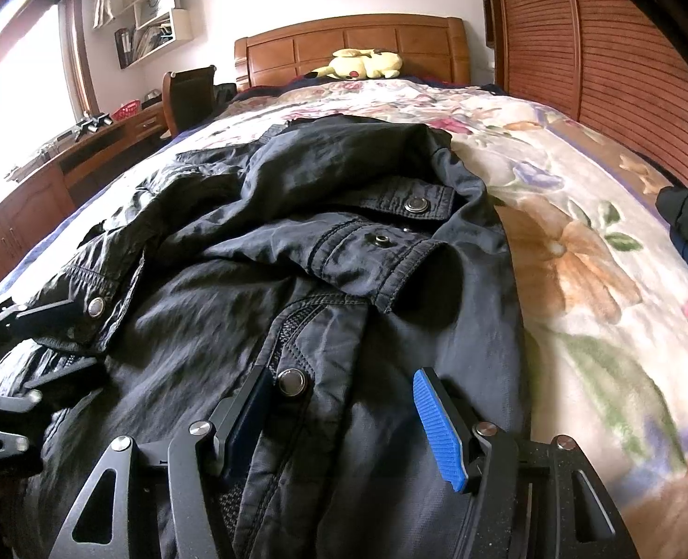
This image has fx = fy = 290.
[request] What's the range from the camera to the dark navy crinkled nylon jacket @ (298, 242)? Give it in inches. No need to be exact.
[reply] about 6 in
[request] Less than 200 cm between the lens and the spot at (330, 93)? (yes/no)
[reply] yes
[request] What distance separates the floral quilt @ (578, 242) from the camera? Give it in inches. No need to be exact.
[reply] about 8 in
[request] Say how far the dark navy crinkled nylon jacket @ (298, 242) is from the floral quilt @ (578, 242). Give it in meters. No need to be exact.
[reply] about 0.23 m
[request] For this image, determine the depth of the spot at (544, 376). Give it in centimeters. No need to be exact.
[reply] about 11 cm
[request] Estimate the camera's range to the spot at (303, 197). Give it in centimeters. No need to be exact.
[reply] about 20 cm
